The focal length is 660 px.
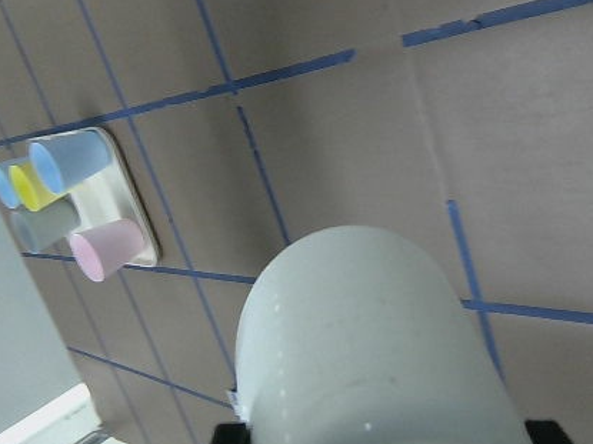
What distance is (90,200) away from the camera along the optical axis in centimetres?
108.9

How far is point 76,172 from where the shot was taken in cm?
92.8

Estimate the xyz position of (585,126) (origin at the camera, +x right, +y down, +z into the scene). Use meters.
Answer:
(0.197, -0.065, 0.442)

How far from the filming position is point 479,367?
0.134 metres

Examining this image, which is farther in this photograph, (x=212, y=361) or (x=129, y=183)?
(x=212, y=361)

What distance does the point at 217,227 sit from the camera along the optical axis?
84.8 centimetres

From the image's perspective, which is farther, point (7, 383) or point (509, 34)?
point (7, 383)

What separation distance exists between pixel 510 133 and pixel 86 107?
669mm

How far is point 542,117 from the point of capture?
0.462 m

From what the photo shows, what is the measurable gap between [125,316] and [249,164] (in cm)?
57.1

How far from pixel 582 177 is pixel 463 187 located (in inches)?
4.05

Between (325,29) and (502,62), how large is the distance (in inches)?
6.74

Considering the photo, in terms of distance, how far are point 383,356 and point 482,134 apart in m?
0.408

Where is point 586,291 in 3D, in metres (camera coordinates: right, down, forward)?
(0.222, 0.054, 0.497)

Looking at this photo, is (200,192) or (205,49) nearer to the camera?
(205,49)

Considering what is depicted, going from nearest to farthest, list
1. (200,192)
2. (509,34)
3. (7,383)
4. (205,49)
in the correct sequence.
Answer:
(509,34) → (205,49) → (200,192) → (7,383)

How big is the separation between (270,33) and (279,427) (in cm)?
54.5

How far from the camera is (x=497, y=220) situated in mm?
528

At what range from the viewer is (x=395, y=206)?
23.82 inches

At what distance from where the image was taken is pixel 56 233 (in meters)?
1.143

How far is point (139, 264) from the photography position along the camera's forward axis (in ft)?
3.395

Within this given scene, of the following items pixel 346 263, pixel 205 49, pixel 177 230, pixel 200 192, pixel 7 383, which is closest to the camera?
pixel 346 263

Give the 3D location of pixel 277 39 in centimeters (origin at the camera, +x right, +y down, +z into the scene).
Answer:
(-1.7, -17.1, 62.2)
